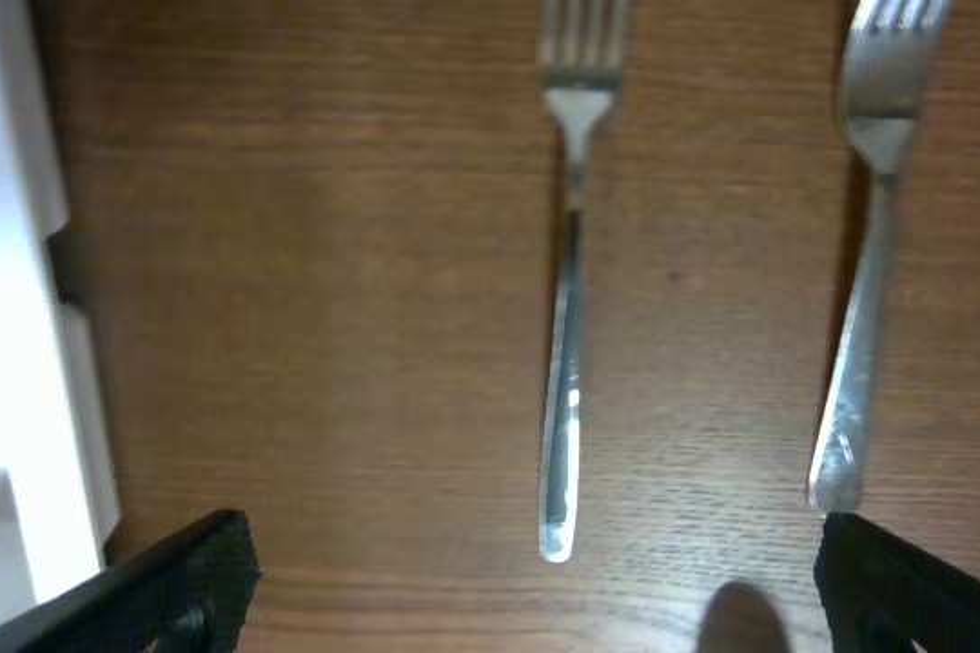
Measured along the approach axis, the fingertips are short of the long shiny metal handle at [839, 452] by 0.099m.
The silver metal fork at [891, 44] sits 0.181m from the gripper's fingertips.
Relative to the end effector, the long shiny metal handle at [839, 452] falls on the right.
